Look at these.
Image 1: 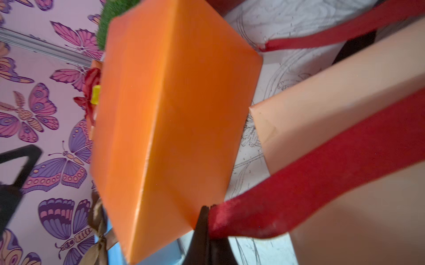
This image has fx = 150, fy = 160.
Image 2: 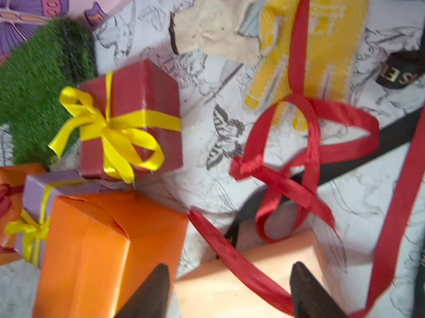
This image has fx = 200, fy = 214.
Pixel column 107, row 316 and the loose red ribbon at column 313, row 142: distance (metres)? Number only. 0.292
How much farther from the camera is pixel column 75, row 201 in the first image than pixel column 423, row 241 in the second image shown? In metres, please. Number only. 0.382
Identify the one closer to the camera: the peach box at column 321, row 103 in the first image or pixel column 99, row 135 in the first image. peach box at column 321, row 103 in the first image
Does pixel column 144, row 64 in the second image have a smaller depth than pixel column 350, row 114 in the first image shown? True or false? false
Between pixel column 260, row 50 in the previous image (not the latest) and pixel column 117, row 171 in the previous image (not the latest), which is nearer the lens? pixel column 117, row 171 in the previous image (not the latest)
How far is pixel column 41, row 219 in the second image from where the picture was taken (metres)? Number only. 0.339
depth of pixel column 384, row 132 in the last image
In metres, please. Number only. 0.203
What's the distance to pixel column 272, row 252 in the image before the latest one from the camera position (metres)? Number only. 0.142
